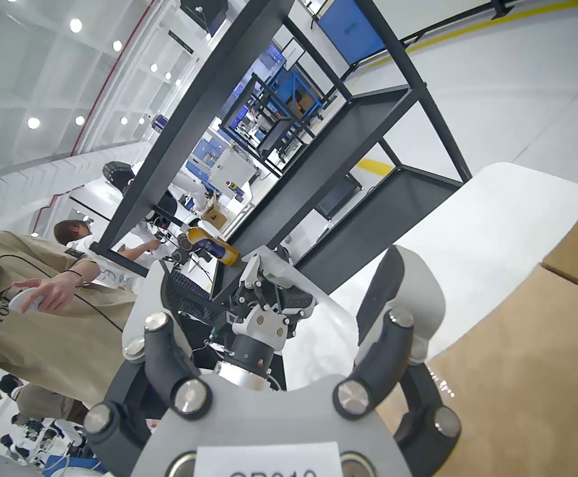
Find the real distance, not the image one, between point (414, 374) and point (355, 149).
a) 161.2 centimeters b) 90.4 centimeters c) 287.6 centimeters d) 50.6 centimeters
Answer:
d) 50.6 centimeters
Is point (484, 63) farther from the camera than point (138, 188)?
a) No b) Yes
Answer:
b) Yes
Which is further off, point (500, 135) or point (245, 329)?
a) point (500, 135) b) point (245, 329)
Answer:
a) point (500, 135)
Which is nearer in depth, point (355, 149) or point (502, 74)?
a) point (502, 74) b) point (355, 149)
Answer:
b) point (355, 149)
